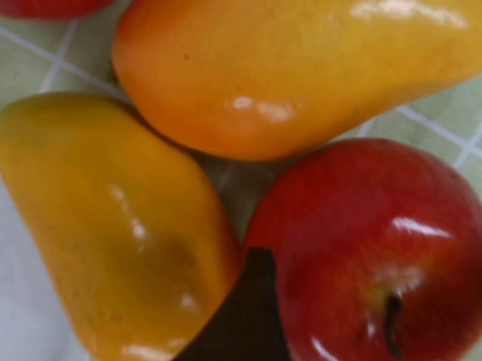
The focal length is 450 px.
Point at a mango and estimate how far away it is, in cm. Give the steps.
Position in the image: (114, 225)
Opposite edges: (41, 254), (205, 177)
Span in the image = √((205 - 41)² + (254 - 177)²) = 181 px
Real span ≈ 6.2 cm
Distance from the camera = focal length × real span / span in the image = 450 × 6.2 / 181 = 15.4 cm
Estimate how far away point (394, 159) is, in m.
0.134
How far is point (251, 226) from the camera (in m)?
0.150
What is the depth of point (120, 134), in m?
0.151
